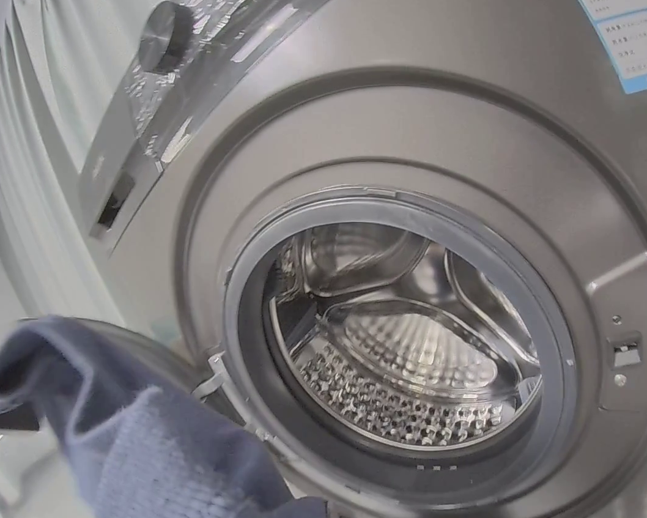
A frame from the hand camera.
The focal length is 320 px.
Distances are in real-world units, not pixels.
The spot at pixel (x=204, y=287) from the spot at pixel (x=538, y=447), distance? Answer in a sentence.
The vector from the spot at pixel (x=204, y=287) to the spot at pixel (x=538, y=447) has a length of 33.8 cm.
The spot at pixel (x=57, y=158) from the spot at pixel (x=133, y=145), distance? Answer in a sentence.
The vector from the spot at pixel (x=57, y=158) to the spot at pixel (x=133, y=145) has a length of 143.8 cm.
The spot at pixel (x=487, y=150) from the spot at pixel (x=244, y=231), distance? Answer in a sentence.
The vector from the spot at pixel (x=487, y=150) to the spot at pixel (x=244, y=231) has a length of 18.9 cm.
Depth to the spot at pixel (x=204, y=287), please. Answer in a sentence.
The camera is separated from the spot at pixel (x=204, y=287) by 32.3 cm.
How far into the scene is the spot at pixel (x=57, y=158), counting from the camera? Answer in a sentence.
The camera sees the spot at pixel (x=57, y=158) at a depth of 119.4 cm.
Which sits closer to the camera, the spot at pixel (x=487, y=150) or the spot at pixel (x=133, y=145), in this frame? Answer in a sentence.
The nearer to the camera, of the spot at pixel (x=487, y=150) and the spot at pixel (x=133, y=145), is the spot at pixel (x=487, y=150).
